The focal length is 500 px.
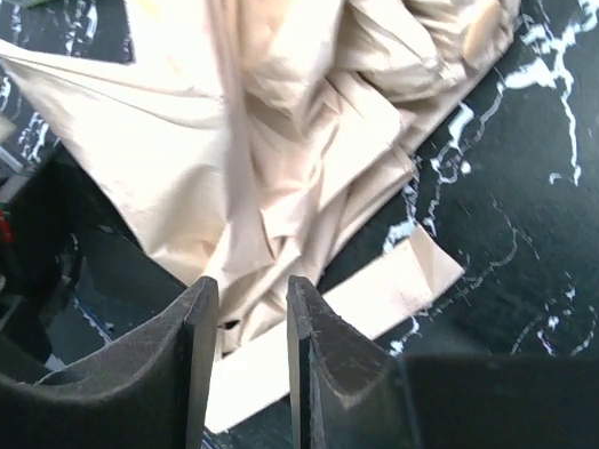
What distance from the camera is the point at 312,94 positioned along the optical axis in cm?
18.4

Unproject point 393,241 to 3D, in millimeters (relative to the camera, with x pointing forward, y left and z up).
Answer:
(242, -45, -8)

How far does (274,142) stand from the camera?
20.2 centimetres

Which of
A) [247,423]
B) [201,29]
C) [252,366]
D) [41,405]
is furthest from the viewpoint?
[247,423]

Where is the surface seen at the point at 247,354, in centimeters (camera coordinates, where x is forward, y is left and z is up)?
(24.6, 2.6, -6.5)

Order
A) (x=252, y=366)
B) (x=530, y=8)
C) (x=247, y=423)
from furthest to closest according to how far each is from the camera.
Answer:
1. (x=247, y=423)
2. (x=252, y=366)
3. (x=530, y=8)

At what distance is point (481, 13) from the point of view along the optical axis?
0.567ft

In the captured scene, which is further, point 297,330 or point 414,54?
point 414,54

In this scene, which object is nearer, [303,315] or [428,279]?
[303,315]

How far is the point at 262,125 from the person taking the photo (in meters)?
0.20

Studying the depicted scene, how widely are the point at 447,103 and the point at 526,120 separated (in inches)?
1.28

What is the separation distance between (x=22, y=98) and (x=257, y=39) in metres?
0.36

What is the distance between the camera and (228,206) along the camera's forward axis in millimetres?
194

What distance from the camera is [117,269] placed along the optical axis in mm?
278

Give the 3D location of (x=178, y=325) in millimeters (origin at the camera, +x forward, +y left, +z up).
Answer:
(102, 25, -21)

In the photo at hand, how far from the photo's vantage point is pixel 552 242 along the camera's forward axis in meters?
0.20

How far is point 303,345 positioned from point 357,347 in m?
0.01

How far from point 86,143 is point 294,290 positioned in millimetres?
116

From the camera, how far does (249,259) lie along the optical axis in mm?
214

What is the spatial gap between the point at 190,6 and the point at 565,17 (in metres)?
0.15

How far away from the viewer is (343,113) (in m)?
0.20

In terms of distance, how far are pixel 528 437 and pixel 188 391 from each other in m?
0.09

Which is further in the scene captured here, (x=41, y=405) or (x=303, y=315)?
(x=303, y=315)
